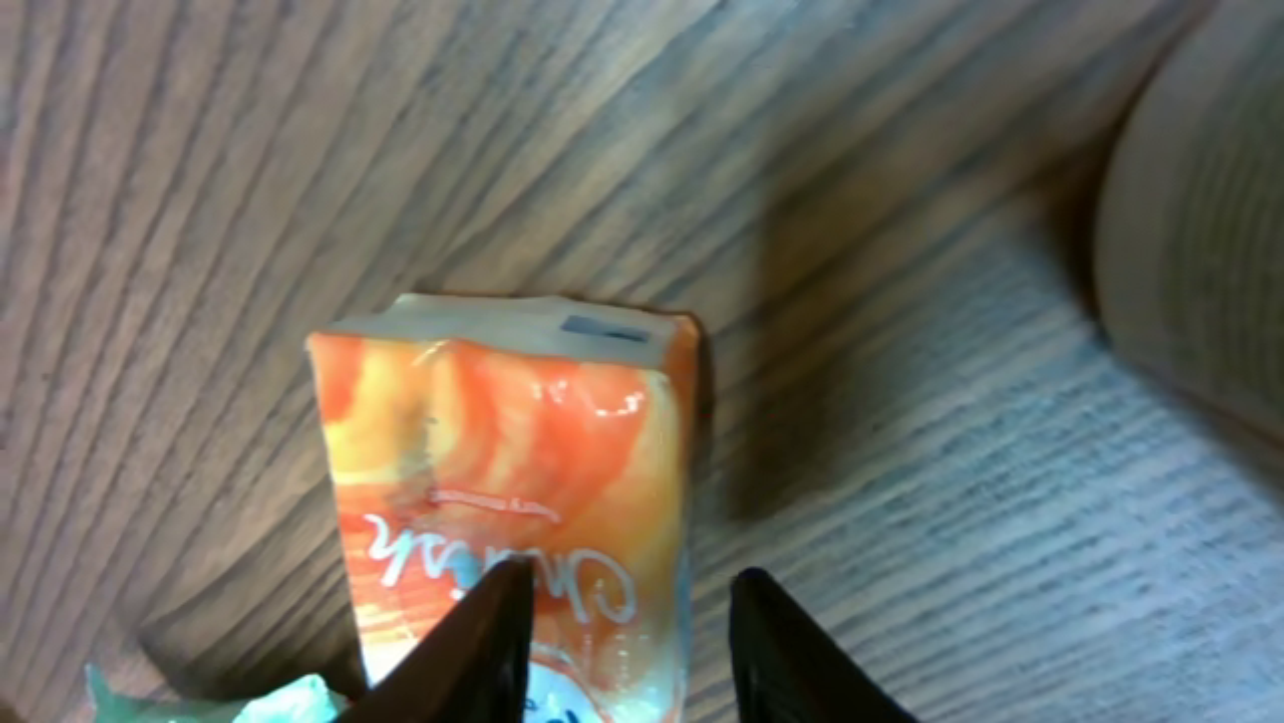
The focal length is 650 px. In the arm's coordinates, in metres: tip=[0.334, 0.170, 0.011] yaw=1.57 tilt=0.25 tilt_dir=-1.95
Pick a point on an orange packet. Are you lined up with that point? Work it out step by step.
Orange packet: at (512, 462)
Spot straight below the gripper: (634, 598)
Offset right in the picture ≈ -0.015 m
Offset up in the picture ≈ 0.022 m
Picture right, in the arm's axes = (cos(yaw), sin(yaw)) = (cos(1.57), sin(1.57)) = (0.001, 1.000)
Picture up, in the arm's axes = (-sin(yaw), cos(yaw)) = (-1.000, 0.001)
Move = offset right * picture right + offset up * picture up = -0.015 * (0.001, 1.000) + 0.022 * (-1.000, 0.001) = (-0.022, -0.015) m
Target = tip + move = (0.334, 0.170) + (-0.022, -0.015) = (0.312, 0.155) m
Distance to move = sqrt((-0.022)^2 + (-0.015)^2) = 0.027 m
Lined up (within 0.02 m)? 0.027 >= 0.02, so no
